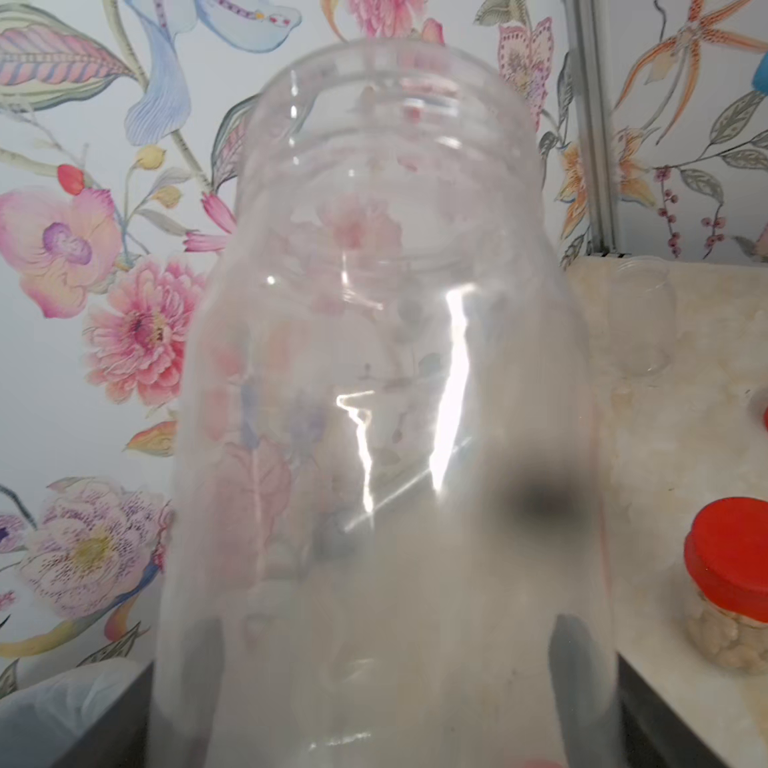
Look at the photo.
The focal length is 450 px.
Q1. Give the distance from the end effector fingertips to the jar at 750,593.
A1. 29.5 centimeters

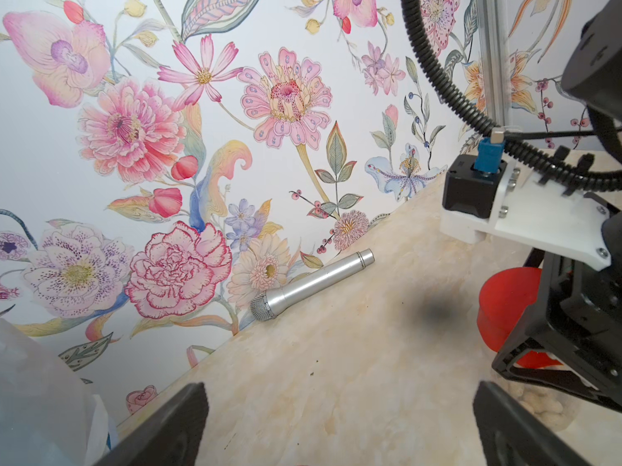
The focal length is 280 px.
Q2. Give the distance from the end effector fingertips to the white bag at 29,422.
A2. 23.1 centimeters

